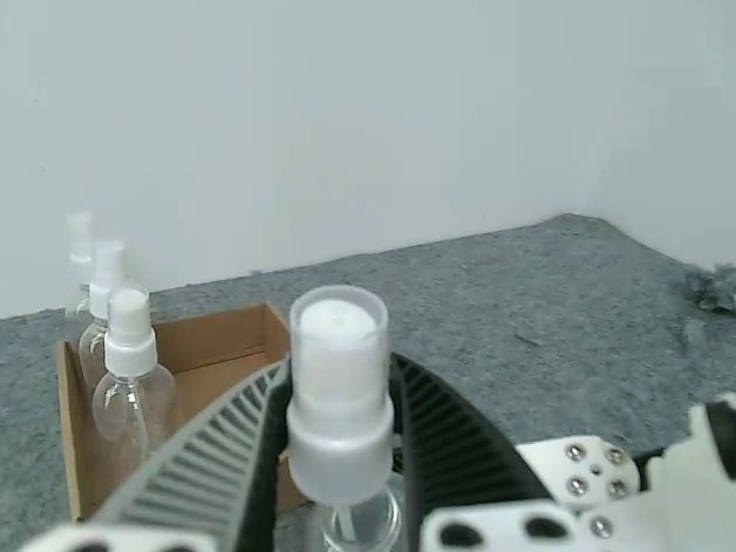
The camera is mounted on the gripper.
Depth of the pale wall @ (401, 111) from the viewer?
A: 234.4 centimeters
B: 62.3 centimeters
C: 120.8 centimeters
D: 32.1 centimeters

B

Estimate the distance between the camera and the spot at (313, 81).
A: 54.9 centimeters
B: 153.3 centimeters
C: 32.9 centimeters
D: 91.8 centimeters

A

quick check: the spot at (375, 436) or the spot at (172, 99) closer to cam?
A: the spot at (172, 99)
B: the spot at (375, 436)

B

